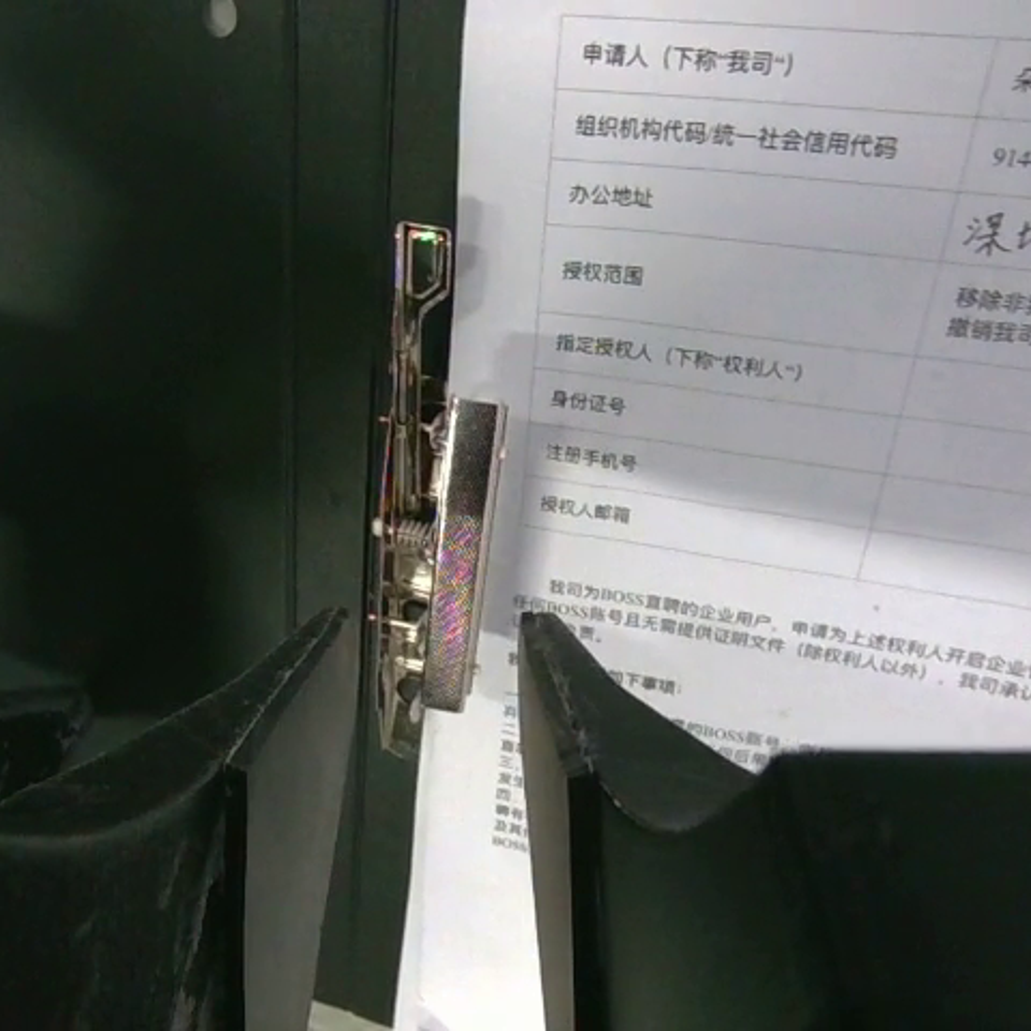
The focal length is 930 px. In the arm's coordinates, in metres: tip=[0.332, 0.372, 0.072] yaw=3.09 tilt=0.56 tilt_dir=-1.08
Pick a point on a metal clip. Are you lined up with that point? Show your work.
Metal clip: at (439, 430)
Going straight down, the gripper lands at: (526, 506)
Offset right in the image: about -0.017 m
Offset up in the image: about 0.017 m
Image right, in the arm's axes = (cos(yaw), sin(yaw)) = (cos(3.09), sin(3.09)) = (-0.999, 0.052)
Image up, in the arm's axes = (-sin(yaw), cos(yaw)) = (-0.052, -0.999)
Move = offset right * image right + offset up * image up = -0.017 * (-0.999, 0.052) + 0.017 * (-0.052, -0.999) = (0.016, -0.018) m
Target = tip + move = (0.332, 0.372) + (0.016, -0.018) = (0.348, 0.354) m
Length of the move = sqrt(0.016^2 + (-0.018)^2) = 0.024 m
Lined up (within 0.02 m)? 0.024 >= 0.02, so no
